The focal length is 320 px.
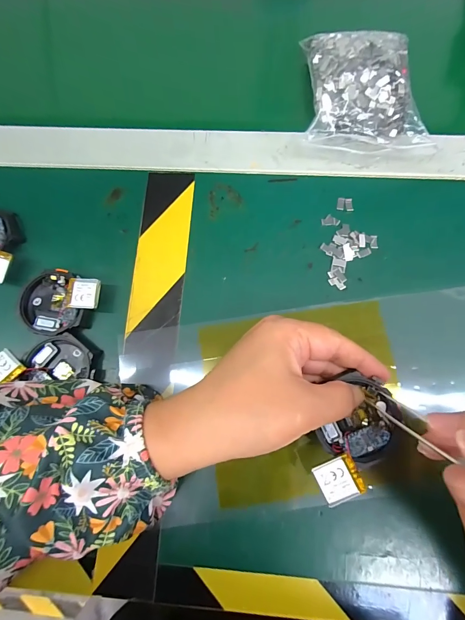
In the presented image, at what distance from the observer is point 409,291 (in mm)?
240

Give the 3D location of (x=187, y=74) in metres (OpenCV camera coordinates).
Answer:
(-0.113, -0.600, 0.825)

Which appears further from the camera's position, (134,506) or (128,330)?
(128,330)

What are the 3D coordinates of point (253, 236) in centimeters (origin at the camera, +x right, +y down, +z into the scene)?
(1.6, -5.8, 25.5)

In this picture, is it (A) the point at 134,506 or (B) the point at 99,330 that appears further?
(B) the point at 99,330

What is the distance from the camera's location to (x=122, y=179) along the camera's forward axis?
0.897ft

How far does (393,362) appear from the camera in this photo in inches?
8.97

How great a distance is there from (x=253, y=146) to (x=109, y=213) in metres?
0.132

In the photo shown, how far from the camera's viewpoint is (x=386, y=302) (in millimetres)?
239

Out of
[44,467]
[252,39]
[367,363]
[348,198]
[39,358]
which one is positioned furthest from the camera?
[252,39]

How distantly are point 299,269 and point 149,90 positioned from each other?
765 millimetres

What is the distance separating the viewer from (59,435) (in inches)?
5.91

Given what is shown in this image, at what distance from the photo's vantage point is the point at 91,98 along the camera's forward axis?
2.222ft

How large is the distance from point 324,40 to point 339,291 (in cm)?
21.9

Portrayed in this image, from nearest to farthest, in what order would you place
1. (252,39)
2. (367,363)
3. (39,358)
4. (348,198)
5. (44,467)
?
(44,467)
(367,363)
(39,358)
(348,198)
(252,39)

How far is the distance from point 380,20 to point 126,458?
6.953 ft

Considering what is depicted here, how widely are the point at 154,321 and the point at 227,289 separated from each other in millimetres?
59

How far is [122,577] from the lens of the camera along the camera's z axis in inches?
8.01

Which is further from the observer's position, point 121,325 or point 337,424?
point 121,325

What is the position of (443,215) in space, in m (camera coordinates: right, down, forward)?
(0.168, -0.075, 0.259)

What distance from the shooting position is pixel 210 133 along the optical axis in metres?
0.280

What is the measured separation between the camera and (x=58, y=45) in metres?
0.601

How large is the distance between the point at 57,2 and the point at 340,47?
2.030ft
